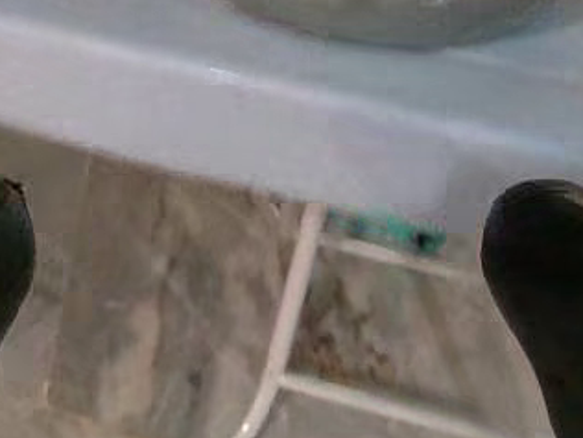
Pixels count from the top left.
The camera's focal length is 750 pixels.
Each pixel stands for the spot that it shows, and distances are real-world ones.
Going straight from point (159, 74) to point (139, 302) covers 34.5 in.
The camera is separated from point (321, 98) by 8.2 in.
Point (172, 100) lies at roughly 8.5 in from the camera.
Of point (139, 302) and point (165, 126), the one farther from the camera is point (139, 302).
